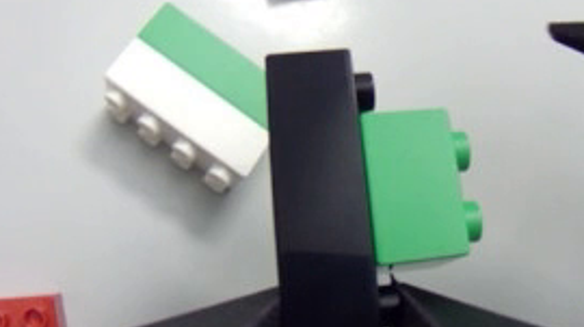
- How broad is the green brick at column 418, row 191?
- 2.1 centimeters
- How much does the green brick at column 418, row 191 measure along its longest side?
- 3.5 centimeters
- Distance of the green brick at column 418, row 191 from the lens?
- 10.9 centimeters
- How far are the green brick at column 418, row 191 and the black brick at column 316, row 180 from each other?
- 2.3 centimeters
